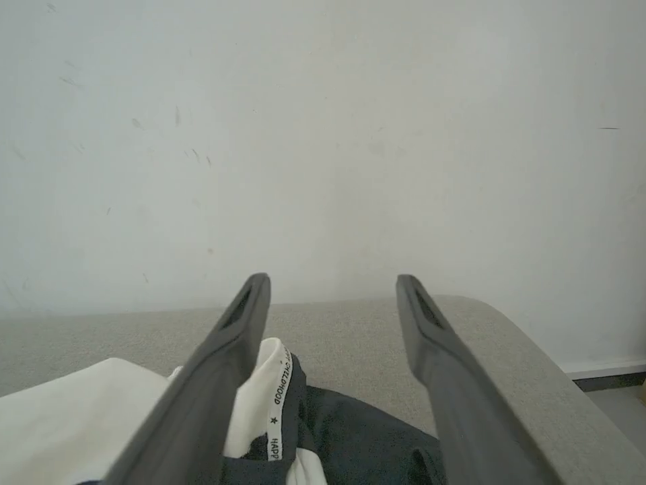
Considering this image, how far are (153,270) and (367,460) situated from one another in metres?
0.502

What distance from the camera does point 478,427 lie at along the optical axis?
60 millimetres

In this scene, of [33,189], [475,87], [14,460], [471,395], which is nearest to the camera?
[471,395]

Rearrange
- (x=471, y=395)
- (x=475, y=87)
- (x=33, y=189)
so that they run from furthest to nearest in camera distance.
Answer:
1. (x=33, y=189)
2. (x=475, y=87)
3. (x=471, y=395)

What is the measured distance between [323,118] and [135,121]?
28.0 cm

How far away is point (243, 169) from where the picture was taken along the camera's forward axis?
53.1cm

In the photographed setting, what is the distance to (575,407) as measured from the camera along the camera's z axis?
0.308m

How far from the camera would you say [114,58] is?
465mm

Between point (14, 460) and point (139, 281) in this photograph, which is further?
point (139, 281)

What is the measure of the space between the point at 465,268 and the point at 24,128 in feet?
2.503

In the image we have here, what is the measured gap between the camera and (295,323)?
434 millimetres

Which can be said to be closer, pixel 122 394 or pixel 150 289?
pixel 122 394

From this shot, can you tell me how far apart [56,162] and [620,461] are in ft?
2.558

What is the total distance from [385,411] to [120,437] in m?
0.203

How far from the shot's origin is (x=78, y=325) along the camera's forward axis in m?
0.456

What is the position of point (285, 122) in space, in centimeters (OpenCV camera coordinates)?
(-5.6, -18.2, 50.3)

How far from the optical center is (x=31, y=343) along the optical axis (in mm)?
407

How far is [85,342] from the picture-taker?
40.6 cm

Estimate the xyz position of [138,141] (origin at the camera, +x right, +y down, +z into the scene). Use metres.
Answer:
(-0.281, -0.154, 0.511)

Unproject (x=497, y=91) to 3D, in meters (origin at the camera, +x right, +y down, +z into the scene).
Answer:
(0.266, -0.230, 0.490)

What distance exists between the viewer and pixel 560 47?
18.37 inches

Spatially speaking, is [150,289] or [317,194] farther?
[150,289]

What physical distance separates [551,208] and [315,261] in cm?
43.1
